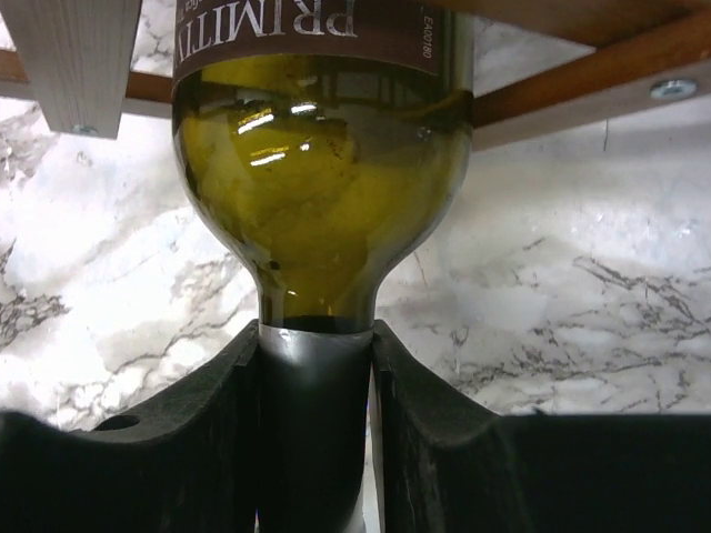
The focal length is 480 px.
the point at (492, 317)/the bottle at (320, 189) farther from lens	The point at (492, 317).
the point at (194, 358) z-depth	23.2 cm.
the point at (289, 479) distance from viewpoint	11.5 cm.
depth of the point at (297, 76)	10.2 cm.
the point at (59, 255)-the point at (311, 338) closer to camera	The point at (311, 338).
the point at (98, 400) distance to camera	25.3 cm.
